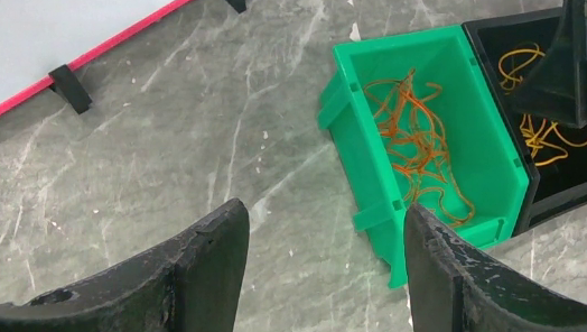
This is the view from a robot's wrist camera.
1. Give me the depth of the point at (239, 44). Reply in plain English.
About 16.5in.
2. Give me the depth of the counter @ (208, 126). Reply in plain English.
About 15.5in.
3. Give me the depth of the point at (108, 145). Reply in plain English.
About 14.7in.
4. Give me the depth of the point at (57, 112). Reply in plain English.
About 14.6in.
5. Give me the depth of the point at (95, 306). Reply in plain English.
About 2.9in.
